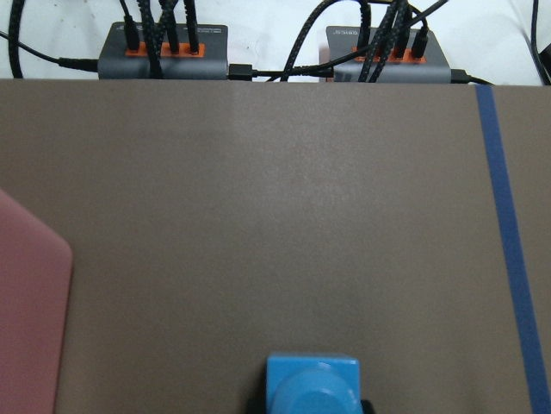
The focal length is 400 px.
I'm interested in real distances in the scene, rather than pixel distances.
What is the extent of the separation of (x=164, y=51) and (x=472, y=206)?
0.240 m

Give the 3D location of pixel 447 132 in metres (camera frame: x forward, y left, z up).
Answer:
(0.217, -0.093, 0.040)

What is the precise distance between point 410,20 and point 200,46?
157 millimetres

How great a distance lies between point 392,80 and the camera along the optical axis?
0.313 metres

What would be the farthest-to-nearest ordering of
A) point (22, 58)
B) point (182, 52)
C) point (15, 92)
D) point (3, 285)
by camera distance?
point (22, 58) > point (182, 52) > point (15, 92) > point (3, 285)

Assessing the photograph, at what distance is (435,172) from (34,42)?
0.334m

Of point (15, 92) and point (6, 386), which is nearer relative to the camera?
point (6, 386)

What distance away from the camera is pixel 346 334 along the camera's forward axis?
7.16 inches

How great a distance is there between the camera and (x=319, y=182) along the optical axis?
0.664ft

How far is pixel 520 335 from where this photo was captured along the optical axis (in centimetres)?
18.8

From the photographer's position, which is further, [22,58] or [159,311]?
[22,58]

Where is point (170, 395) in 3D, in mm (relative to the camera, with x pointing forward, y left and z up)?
(169, 45, -80)

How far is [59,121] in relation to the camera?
0.201m

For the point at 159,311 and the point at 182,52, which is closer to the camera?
the point at 159,311

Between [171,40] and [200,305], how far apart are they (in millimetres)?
207

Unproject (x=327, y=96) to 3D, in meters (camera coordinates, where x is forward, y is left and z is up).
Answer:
(0.217, -0.028, 0.060)

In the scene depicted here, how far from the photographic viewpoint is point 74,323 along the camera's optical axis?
17.3 centimetres

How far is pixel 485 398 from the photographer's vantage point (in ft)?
0.585

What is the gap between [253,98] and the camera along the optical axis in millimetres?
213

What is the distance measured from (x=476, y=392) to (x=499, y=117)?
0.144m

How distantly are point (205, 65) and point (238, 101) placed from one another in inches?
4.17

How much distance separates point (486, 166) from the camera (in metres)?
0.213

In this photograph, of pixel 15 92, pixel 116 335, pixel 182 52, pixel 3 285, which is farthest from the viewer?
pixel 182 52
